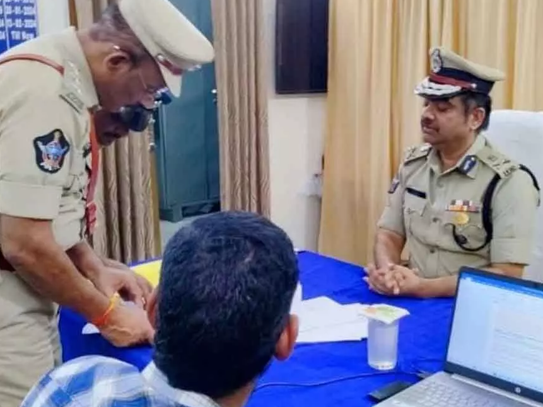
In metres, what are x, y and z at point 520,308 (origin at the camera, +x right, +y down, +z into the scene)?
(0.49, 0.20, 1.33)

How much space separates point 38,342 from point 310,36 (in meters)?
2.76

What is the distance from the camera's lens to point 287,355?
95cm

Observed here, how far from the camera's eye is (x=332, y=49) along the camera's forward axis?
13.2ft

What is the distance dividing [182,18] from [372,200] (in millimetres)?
2479

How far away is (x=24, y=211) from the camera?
144 cm

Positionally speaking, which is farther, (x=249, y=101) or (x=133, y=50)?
(x=249, y=101)

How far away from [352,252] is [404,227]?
1728mm

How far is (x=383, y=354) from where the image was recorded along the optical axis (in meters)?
1.48

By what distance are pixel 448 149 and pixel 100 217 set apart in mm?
1681

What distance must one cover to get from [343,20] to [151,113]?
2425 millimetres

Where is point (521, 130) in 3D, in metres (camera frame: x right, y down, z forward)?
(0.88, -0.26, 2.40)

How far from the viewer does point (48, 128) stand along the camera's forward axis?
145 cm

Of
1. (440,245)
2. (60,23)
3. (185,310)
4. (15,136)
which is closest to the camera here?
(185,310)

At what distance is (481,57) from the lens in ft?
10.9

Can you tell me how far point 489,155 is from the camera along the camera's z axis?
2.19m

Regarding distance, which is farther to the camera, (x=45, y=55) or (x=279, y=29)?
(x=279, y=29)

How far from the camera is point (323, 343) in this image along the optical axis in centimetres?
162

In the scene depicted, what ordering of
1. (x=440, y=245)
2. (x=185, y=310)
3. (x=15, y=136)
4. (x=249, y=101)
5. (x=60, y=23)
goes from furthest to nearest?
(x=249, y=101) → (x=60, y=23) → (x=440, y=245) → (x=15, y=136) → (x=185, y=310)

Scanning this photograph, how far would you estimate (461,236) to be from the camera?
7.06ft

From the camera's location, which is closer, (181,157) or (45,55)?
(45,55)

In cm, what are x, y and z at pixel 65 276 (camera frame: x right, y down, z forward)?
(-43, 15, 150)

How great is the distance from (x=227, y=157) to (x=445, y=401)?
250 cm
